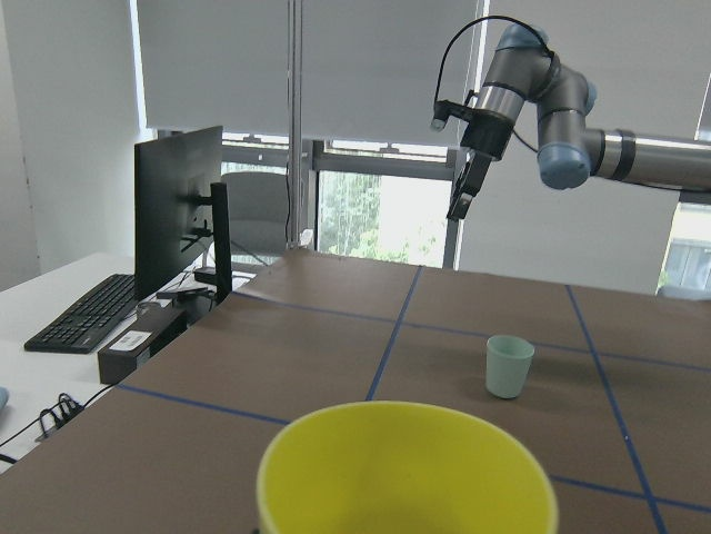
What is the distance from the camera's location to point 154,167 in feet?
3.417

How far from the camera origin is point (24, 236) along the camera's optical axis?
6.976 feet

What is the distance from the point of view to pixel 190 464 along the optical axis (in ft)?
2.223

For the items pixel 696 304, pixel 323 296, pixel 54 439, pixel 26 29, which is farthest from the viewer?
pixel 26 29

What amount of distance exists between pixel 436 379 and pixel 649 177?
485 millimetres

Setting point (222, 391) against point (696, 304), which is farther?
point (696, 304)

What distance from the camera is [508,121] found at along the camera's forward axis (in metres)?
0.806

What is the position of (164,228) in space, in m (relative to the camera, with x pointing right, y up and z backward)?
(-0.416, 0.088, -1.125)

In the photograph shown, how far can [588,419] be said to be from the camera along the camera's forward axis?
839 mm

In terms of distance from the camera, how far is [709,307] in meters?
1.360

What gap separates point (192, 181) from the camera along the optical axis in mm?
1262

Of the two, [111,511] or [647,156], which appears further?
[647,156]

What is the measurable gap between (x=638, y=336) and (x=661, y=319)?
15.5cm

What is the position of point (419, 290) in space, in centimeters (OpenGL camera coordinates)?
(16.5, -5.6, -133.8)

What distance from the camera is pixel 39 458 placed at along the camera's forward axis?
0.666 m

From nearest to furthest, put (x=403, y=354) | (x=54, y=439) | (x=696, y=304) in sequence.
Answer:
1. (x=54, y=439)
2. (x=403, y=354)
3. (x=696, y=304)

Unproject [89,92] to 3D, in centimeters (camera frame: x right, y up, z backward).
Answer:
(-121.7, 80.5, -235.3)

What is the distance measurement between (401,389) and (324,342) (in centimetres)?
21.1

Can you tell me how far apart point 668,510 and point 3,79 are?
239.0 centimetres

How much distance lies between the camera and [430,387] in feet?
2.948

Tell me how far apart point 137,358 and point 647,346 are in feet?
3.489

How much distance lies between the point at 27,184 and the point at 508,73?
1.992m

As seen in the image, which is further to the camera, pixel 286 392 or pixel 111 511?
pixel 286 392
